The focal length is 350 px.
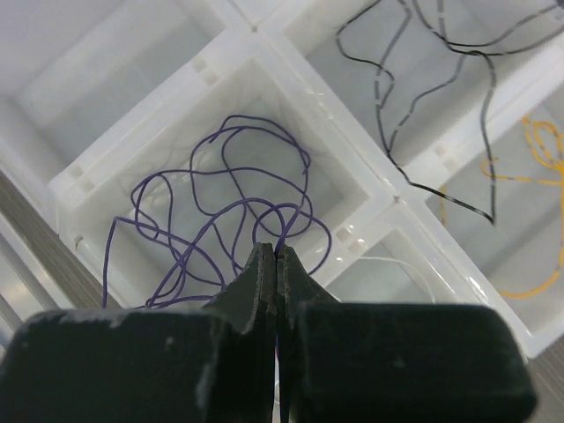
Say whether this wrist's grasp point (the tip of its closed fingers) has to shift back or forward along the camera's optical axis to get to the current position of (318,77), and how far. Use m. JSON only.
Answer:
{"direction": "forward", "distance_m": 0.036}

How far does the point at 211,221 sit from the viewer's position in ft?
0.866

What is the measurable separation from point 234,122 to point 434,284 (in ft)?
0.577

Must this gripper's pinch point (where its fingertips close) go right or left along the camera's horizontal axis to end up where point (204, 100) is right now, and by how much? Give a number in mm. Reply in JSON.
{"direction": "left", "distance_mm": 39}

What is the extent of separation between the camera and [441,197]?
0.873 ft

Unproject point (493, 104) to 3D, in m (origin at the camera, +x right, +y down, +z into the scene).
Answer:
(0.115, -0.060, 0.187)

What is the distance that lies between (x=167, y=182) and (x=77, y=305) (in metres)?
0.121

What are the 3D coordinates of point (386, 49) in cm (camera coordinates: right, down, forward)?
(7.9, -12.4, 26.1)

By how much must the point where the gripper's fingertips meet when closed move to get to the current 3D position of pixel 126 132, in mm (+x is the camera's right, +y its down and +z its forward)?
(-81, -62, 36)

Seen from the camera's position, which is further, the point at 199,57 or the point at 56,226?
the point at 56,226

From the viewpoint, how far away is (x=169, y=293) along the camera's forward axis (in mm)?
254

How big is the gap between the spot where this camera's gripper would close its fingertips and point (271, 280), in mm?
40

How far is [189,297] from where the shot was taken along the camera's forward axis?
0.856 feet

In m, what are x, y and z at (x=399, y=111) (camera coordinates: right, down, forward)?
(0.089, -0.077, 0.262)

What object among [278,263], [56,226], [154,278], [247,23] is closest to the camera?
[278,263]

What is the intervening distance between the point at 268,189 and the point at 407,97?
0.127 m

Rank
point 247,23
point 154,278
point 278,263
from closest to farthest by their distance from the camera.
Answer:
point 278,263 → point 247,23 → point 154,278

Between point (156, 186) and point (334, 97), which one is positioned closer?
point (334, 97)

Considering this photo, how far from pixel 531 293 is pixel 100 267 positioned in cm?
30.5

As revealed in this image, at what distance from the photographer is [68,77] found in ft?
0.846

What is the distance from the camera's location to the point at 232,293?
0.306 ft

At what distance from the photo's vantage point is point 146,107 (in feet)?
0.608

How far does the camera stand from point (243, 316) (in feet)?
0.250

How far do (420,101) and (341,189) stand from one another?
0.091 metres

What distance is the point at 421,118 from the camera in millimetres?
262

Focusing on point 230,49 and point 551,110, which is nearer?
point 230,49

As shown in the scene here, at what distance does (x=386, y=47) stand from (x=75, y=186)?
233 millimetres
